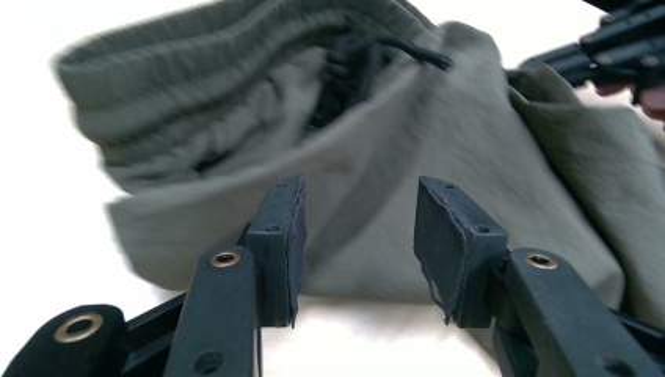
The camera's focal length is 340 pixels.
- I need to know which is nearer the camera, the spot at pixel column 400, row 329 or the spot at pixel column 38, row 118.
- The spot at pixel column 400, row 329
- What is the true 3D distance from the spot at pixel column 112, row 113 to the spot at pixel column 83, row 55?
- About 2.7 centimeters
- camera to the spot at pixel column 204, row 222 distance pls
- About 13.4 centimeters
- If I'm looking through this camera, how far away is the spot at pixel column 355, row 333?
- About 16.1 centimeters
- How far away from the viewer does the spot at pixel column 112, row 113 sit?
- About 14.9 centimeters
